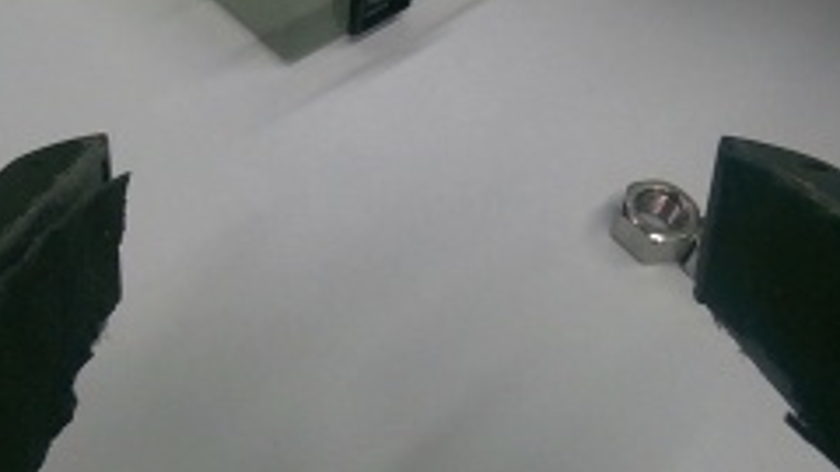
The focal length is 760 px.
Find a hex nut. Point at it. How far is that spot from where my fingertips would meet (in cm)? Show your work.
Where the fingertips would meet: at (408, 180), depth ≈ 11.4 cm
Hex nut: at (656, 229), depth ≈ 21.4 cm
Forward = object depth − fingertip depth = 21.4 − 11.4 = 10.0 cm
Right of the fingertips ≈ 7.9 cm
Down from the fingertips ≈ 2.1 cm
Distance = √(forward² + right² + down²) = √(10.0² + 7.9² + 2.1²) = 12.9 cm
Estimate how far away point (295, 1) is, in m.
0.254
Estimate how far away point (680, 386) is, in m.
0.196
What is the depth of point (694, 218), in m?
0.215
